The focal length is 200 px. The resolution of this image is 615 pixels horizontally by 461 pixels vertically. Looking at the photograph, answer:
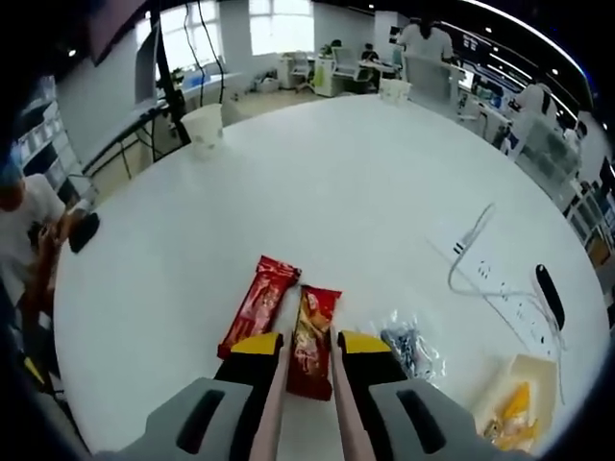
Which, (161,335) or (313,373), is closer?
(313,373)

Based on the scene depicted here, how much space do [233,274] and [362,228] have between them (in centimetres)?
13.6

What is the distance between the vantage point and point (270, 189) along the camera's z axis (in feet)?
0.805

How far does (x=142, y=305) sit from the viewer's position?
0.494 ft

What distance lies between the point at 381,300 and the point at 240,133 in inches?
15.50

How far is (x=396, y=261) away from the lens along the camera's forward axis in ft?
0.597

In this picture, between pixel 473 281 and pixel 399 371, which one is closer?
pixel 399 371

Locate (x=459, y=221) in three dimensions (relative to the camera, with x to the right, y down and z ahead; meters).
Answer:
(0.194, -0.022, 0.213)

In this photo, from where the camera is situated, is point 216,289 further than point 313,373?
Yes

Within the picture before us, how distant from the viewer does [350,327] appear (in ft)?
0.484

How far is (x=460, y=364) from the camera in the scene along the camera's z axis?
4.55 inches

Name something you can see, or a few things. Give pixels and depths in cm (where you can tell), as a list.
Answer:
- container (516,410)
- red packet (258,301): 14.7 cm
- clear bag (411,348)
- orange-red snack packet (308,329): 12.6 cm
- white counter (365,173): 26.5 cm

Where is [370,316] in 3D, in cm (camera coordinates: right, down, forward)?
(4.9, 6.4, 15.2)

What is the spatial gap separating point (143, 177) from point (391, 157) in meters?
0.470

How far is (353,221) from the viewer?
21.2 cm

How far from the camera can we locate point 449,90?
816 mm

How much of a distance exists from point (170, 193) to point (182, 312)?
19.7 centimetres

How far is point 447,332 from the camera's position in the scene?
0.136 metres
